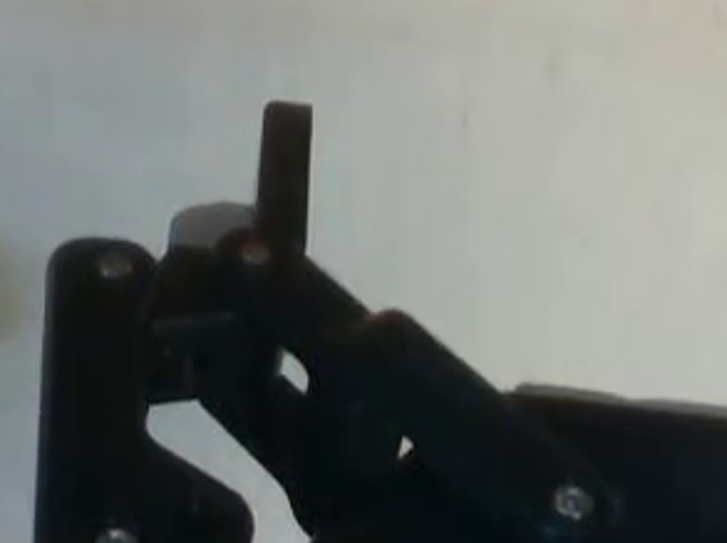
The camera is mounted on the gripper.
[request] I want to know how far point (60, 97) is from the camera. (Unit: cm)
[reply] It's about 40.4 centimeters away.
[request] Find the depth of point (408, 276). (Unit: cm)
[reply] The depth is 43.8 centimeters.
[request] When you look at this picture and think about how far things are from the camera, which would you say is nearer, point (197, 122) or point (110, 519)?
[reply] Point (110, 519), by the look of it.
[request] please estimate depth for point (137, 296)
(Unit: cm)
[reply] Looks like 17.2 centimeters.
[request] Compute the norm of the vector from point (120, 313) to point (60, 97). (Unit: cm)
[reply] roughly 24.5 centimeters
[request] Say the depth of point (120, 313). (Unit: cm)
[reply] About 17.0 centimeters from the camera.
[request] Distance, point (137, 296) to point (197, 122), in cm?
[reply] They're about 24.2 centimeters apart.
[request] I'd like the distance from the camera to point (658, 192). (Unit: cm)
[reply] It's 42.8 centimeters away.
